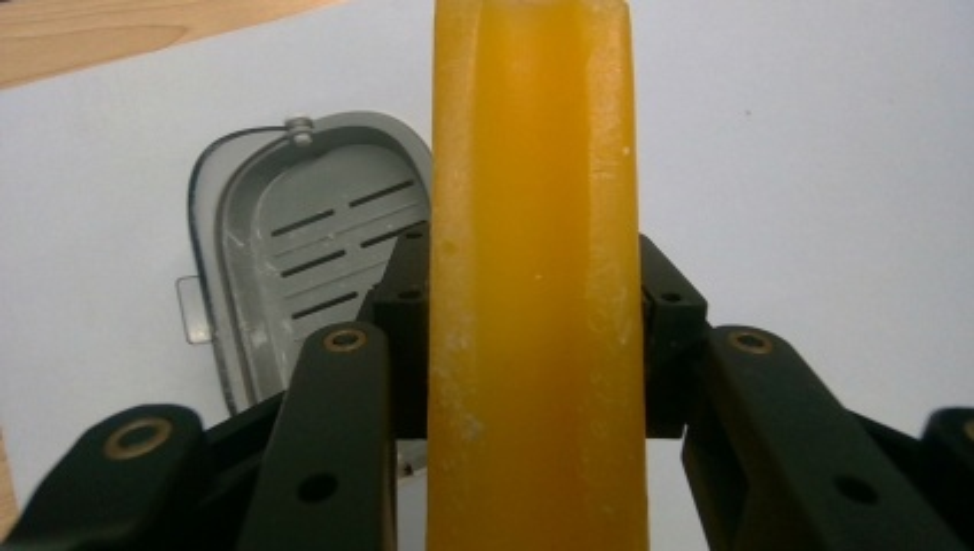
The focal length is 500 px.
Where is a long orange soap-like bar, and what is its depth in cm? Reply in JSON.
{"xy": [536, 322], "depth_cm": 7.3}
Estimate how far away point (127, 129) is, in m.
0.213
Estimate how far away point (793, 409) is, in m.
0.061
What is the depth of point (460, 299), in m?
0.075
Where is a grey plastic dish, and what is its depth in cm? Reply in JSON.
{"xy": [306, 203], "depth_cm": 18.6}
